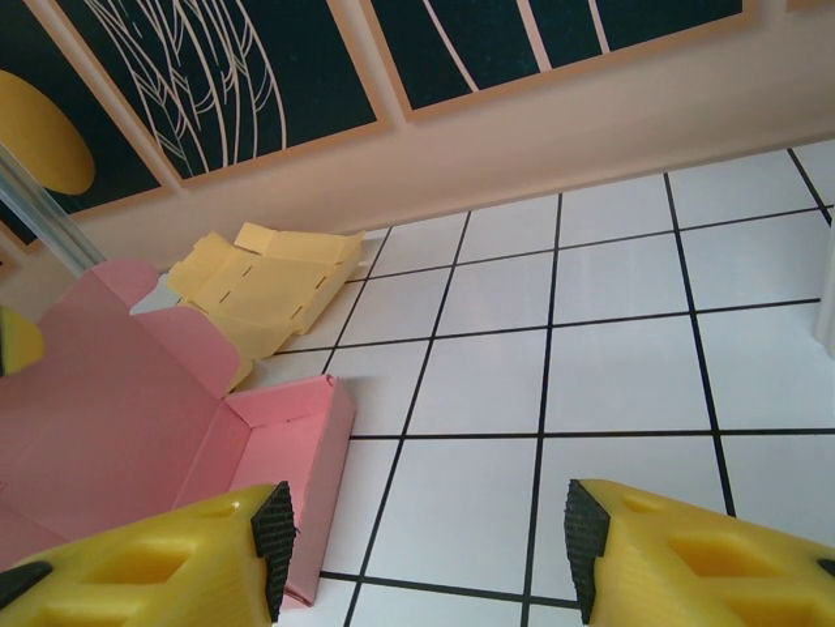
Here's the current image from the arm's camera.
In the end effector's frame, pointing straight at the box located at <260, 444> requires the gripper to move down.
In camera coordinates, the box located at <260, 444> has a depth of 42 cm.
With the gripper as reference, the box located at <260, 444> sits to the left.
